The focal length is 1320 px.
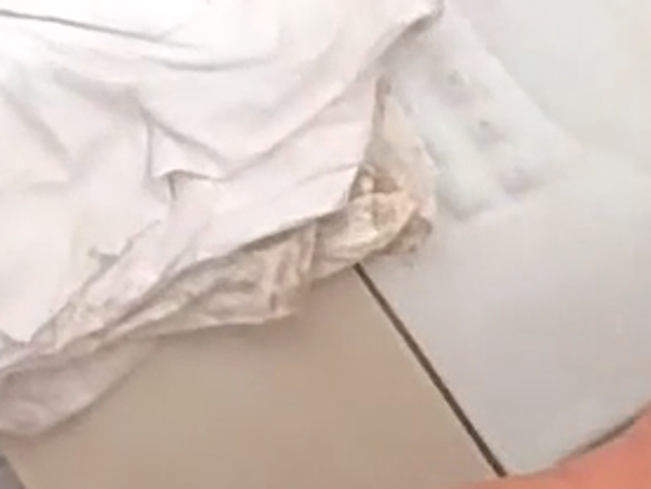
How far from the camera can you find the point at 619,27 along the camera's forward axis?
2.303 ft

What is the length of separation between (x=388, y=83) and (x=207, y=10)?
8.9cm

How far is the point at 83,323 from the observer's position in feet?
1.858

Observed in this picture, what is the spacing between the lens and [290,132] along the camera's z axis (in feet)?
1.889

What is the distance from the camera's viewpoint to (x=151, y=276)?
1.873ft

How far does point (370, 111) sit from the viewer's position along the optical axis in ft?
1.917

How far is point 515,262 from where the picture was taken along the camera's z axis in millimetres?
599

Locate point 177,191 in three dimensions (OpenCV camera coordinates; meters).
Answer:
(-0.065, -0.023, 0.575)

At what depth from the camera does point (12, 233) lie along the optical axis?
0.569 metres

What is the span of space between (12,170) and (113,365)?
9.9 cm

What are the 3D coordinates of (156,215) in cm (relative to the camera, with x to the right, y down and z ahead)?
(-7.5, -1.3, 57.5)

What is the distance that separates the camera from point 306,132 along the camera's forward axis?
22.67 inches

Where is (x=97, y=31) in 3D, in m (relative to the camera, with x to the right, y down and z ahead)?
(-0.101, -0.094, 0.574)

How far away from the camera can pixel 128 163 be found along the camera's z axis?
0.573 metres
